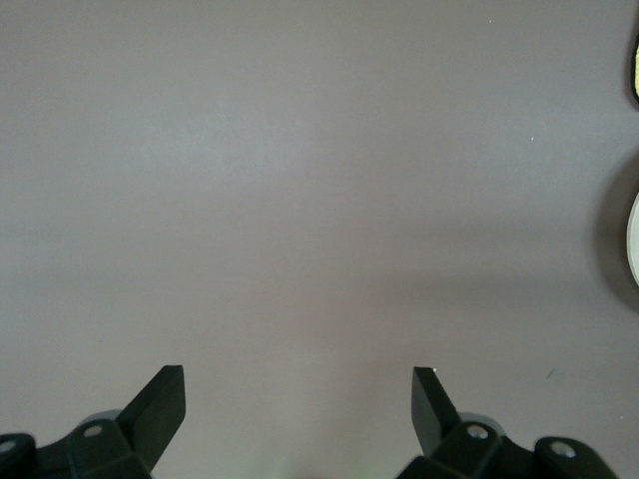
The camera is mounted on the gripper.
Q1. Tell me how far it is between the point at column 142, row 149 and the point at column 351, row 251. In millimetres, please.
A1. 371

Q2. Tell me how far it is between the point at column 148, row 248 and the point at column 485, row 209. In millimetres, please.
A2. 543

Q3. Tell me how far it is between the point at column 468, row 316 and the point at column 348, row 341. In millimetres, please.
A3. 197

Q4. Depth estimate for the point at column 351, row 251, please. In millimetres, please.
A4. 614

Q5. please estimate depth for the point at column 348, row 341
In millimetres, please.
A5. 639

